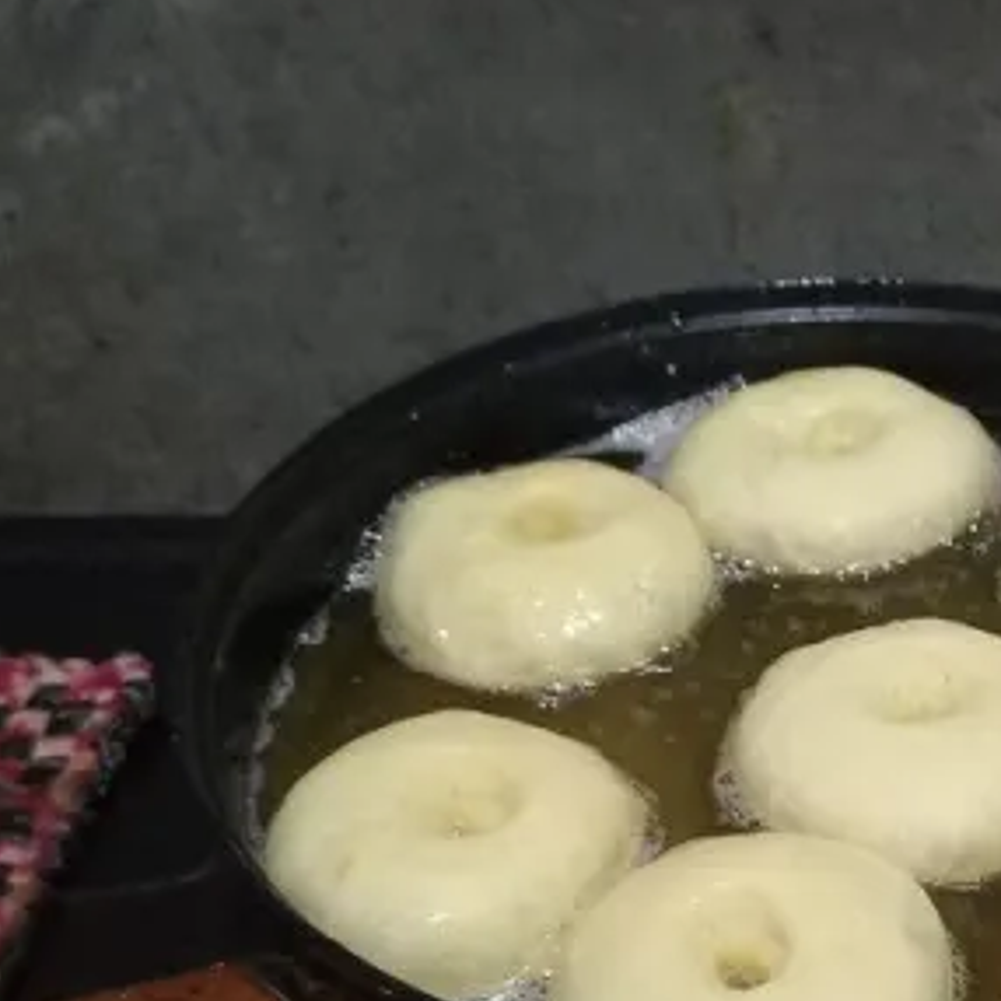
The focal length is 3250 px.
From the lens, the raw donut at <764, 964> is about 0.653 metres away.
